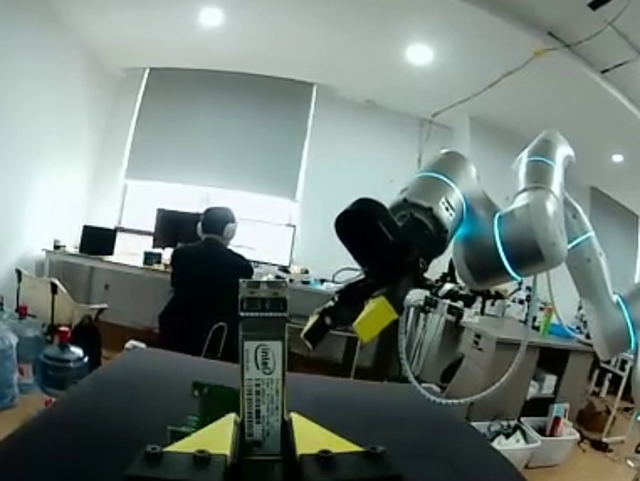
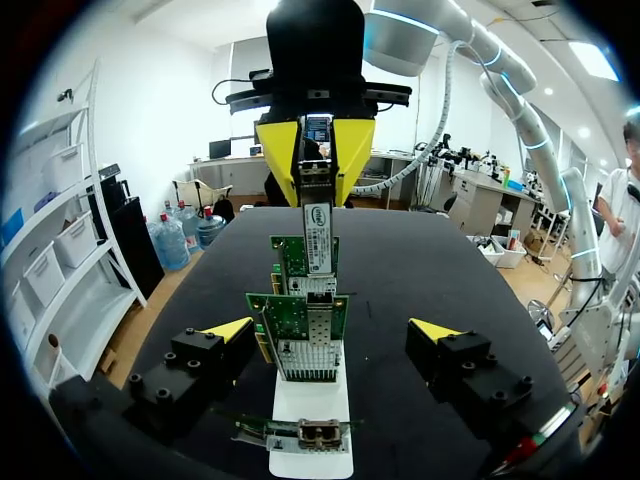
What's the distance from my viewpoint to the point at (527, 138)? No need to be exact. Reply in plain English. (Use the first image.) Roughly 10 feet.
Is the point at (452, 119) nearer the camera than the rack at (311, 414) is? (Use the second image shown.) no
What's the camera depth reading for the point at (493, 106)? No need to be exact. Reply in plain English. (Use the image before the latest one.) It's roughly 9 feet from the lens.
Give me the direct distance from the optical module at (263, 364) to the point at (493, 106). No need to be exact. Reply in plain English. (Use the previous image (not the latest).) About 11 feet, straight-line.
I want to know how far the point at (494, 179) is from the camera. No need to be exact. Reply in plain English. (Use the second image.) Its depth is about 7 feet.
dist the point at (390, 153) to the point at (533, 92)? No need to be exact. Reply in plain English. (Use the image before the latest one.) Around 5 feet.
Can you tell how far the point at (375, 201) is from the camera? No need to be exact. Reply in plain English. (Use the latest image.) Its depth is about 10 feet.
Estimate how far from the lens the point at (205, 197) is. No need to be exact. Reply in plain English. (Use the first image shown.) Around 10 feet.
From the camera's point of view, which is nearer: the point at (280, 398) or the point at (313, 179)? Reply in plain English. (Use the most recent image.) That would be the point at (313, 179).
